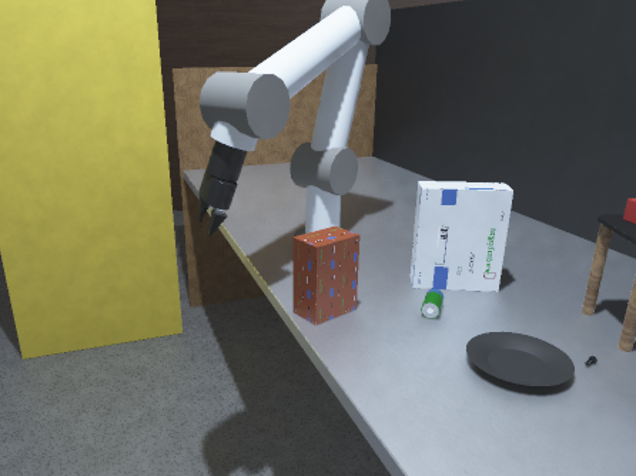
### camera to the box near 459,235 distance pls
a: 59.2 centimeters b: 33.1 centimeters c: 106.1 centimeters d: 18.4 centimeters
c

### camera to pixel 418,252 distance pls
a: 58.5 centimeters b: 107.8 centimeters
b

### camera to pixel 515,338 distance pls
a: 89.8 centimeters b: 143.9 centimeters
a

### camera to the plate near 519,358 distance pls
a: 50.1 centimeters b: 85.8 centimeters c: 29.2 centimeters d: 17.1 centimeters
b

